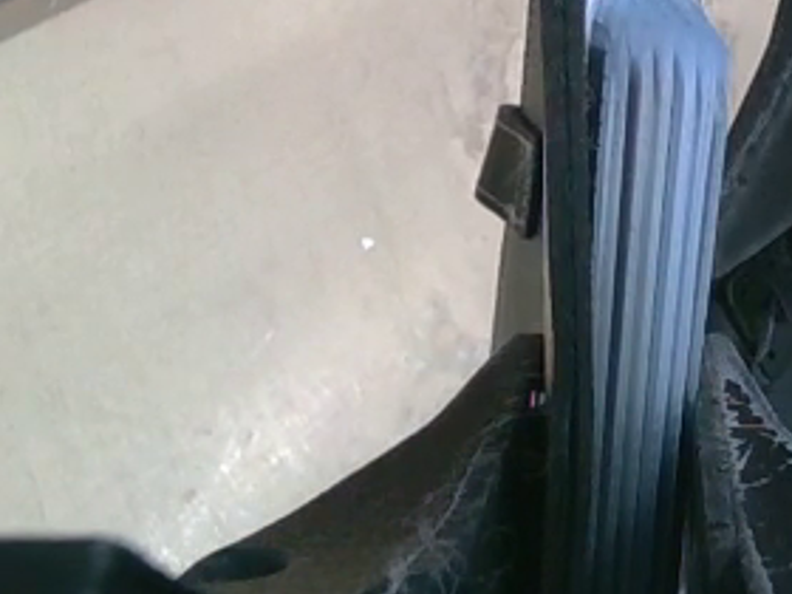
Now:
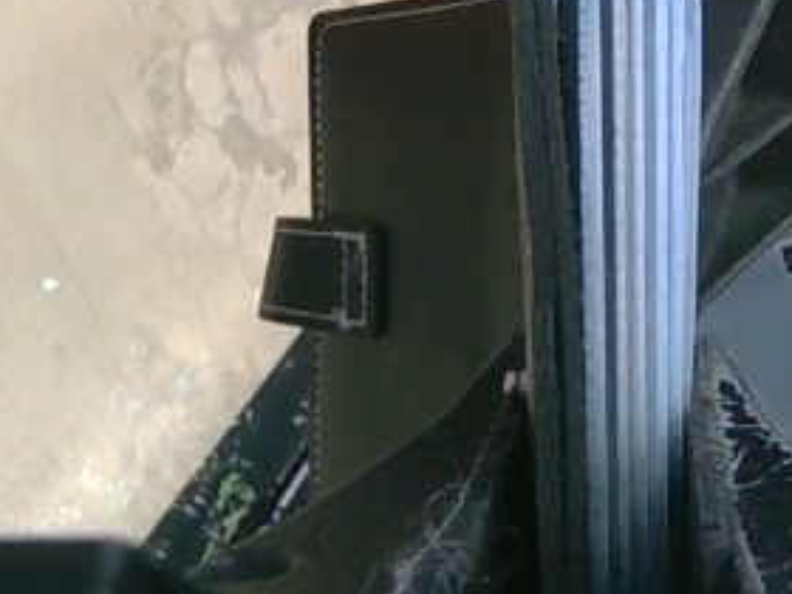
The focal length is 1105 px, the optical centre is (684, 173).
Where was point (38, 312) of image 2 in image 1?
[354, 266]
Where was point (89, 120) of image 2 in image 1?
[421, 98]
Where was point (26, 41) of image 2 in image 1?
[383, 20]
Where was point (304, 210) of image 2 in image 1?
hidden
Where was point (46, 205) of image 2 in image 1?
[376, 170]
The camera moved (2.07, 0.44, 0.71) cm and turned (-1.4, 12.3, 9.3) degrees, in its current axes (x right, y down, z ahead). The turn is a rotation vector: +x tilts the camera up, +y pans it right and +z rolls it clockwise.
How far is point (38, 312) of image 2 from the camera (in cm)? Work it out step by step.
Match in image 1: (354, 266)
Lens distortion: too large to triangulate
Depth: about 42.2 cm
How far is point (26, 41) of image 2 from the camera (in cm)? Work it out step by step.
Match in image 1: (383, 20)
Lens distortion: too large to triangulate
Depth: about 45.1 cm
